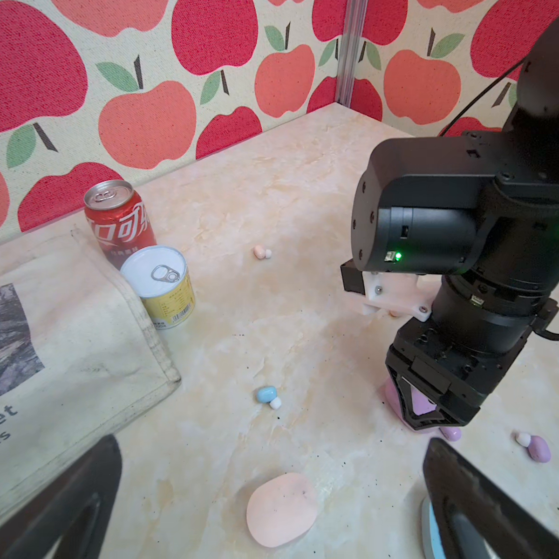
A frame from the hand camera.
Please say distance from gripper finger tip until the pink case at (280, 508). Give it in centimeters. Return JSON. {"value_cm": 19.7}
